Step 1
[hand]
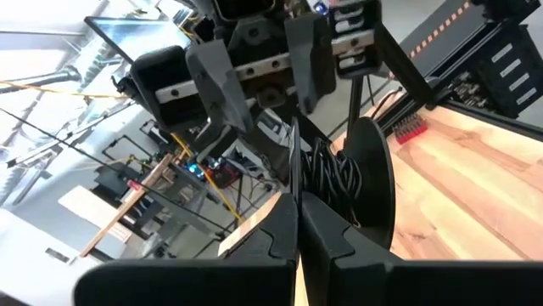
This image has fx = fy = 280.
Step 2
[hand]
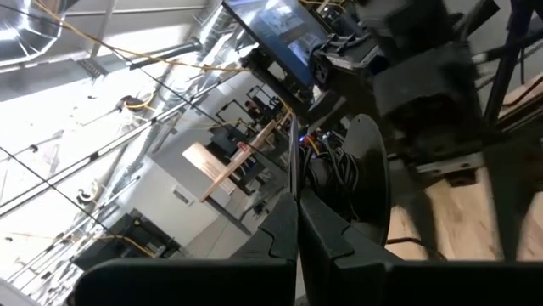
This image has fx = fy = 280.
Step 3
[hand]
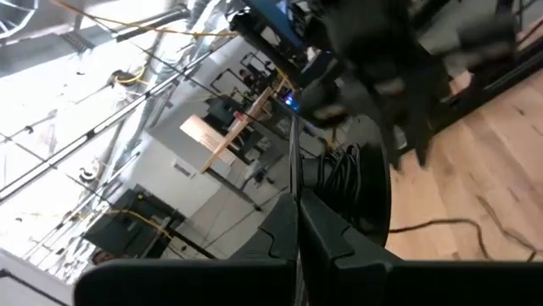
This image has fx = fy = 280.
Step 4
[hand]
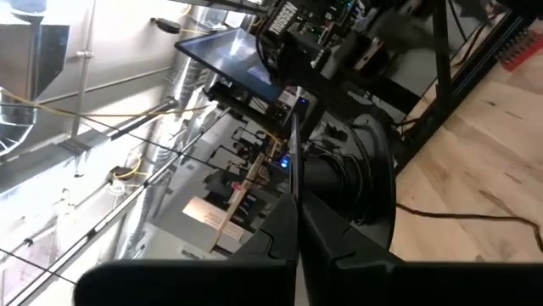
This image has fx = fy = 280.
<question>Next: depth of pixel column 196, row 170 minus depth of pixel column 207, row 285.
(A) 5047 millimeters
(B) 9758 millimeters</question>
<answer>(A)</answer>
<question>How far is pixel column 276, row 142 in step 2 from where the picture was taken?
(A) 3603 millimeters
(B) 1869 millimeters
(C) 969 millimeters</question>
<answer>(A)</answer>
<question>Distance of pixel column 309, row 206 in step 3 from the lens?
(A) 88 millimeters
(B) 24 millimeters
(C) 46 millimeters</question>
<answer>(A)</answer>
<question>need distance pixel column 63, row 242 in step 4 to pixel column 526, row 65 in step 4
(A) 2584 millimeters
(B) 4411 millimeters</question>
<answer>(B)</answer>
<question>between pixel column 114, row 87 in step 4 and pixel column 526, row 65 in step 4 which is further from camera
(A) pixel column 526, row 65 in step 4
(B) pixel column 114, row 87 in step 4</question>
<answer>(B)</answer>
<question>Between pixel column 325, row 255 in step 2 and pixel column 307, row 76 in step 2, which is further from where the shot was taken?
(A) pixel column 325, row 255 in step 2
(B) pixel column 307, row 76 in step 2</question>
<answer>(B)</answer>
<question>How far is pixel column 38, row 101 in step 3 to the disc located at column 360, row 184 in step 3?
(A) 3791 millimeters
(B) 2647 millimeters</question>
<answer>(A)</answer>
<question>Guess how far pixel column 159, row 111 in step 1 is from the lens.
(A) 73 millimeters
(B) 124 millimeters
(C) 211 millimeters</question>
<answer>(C)</answer>
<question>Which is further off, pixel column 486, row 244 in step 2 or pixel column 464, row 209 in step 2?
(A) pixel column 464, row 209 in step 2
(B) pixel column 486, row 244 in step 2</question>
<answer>(A)</answer>
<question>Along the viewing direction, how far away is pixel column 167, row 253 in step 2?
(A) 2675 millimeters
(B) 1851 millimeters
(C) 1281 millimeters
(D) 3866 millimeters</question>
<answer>(A)</answer>
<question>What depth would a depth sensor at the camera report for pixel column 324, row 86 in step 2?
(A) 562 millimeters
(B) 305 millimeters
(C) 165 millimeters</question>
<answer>(A)</answer>
